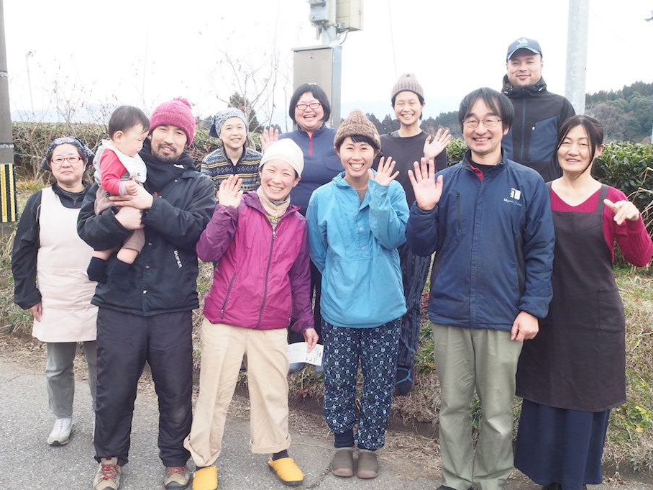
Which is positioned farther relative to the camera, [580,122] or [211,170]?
[211,170]

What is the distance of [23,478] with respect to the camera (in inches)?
127

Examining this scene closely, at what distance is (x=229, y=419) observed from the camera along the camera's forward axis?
13.3ft

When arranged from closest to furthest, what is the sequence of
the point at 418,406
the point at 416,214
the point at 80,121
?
1. the point at 416,214
2. the point at 418,406
3. the point at 80,121

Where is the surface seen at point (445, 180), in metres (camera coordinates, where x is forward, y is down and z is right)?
(3.14, -0.35, 0.64)

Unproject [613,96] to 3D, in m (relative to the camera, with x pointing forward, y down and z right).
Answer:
(19.33, -4.95, 9.56)

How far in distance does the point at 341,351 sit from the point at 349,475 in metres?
0.70

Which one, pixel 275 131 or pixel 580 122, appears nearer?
pixel 580 122

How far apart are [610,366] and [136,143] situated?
106 inches

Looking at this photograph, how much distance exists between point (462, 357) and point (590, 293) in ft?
2.32

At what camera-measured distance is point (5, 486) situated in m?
3.13

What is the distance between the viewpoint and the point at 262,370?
327 cm

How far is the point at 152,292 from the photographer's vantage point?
310 cm

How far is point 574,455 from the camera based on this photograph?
2.89m

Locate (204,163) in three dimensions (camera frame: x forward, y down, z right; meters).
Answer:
(4.36, -0.61, -0.91)

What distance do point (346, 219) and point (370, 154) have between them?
0.39m

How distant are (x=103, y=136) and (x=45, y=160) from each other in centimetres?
521

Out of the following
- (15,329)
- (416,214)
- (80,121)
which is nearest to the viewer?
(416,214)

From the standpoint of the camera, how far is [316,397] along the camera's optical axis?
14.0 feet

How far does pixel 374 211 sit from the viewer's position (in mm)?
3083

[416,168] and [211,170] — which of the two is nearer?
[416,168]

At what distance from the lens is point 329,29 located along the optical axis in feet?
21.2

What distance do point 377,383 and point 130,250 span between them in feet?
4.99
